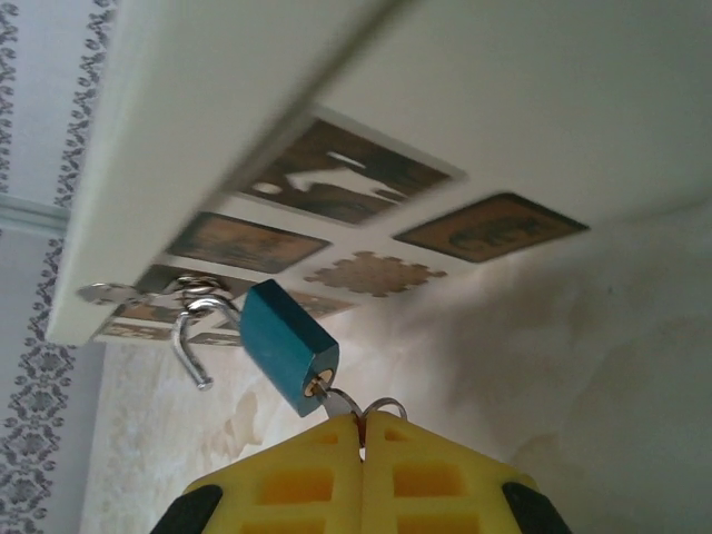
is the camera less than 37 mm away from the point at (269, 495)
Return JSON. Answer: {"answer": false}
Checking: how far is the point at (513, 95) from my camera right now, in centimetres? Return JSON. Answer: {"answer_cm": 5.0}
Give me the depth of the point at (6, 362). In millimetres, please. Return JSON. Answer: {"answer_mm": 640}
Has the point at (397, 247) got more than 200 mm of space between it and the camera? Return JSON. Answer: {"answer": false}
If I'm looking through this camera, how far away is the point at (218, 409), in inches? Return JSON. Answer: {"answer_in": 9.2}
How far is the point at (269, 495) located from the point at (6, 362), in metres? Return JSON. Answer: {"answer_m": 0.767}
